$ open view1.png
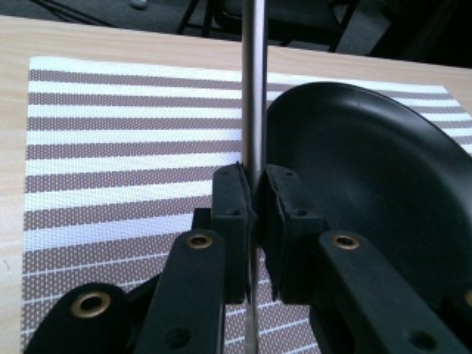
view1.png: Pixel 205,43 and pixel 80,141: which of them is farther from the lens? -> Pixel 205,43
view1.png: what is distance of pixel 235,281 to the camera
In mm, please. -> 80 mm
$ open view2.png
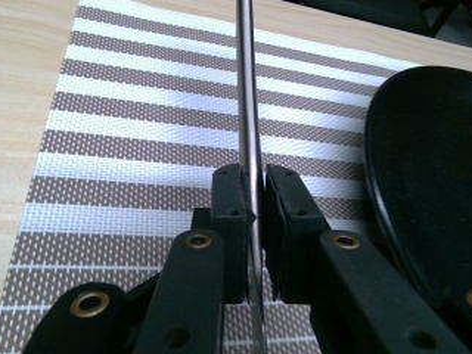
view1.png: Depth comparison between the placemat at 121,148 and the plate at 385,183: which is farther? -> The plate
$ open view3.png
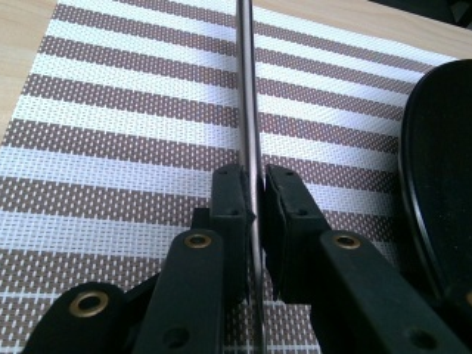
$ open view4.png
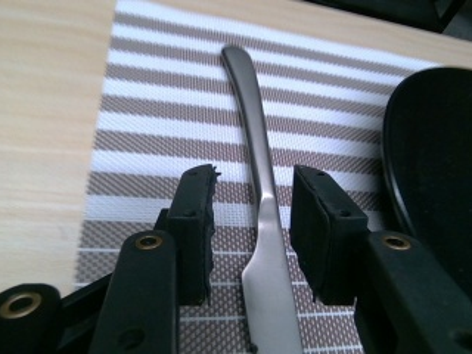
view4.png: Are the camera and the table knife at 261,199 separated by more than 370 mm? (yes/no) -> No
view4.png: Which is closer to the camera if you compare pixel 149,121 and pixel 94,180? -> Pixel 94,180
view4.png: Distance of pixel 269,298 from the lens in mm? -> 129 mm
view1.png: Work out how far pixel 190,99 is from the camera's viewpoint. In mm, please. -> 252 mm
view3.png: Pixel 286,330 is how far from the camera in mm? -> 91 mm
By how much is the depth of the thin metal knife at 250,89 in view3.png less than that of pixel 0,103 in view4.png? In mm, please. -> 28 mm
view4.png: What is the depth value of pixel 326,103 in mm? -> 201 mm
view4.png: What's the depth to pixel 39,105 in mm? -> 145 mm
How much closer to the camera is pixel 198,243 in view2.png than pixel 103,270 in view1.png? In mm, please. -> 90 mm
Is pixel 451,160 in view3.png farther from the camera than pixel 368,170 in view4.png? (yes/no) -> No
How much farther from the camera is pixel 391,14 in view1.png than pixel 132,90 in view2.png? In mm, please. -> 2028 mm
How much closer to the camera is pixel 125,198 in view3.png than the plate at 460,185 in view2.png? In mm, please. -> 69 mm
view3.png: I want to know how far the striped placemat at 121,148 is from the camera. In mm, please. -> 114 mm
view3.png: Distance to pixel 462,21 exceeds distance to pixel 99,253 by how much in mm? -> 719 mm
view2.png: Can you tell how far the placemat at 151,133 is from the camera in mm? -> 145 mm
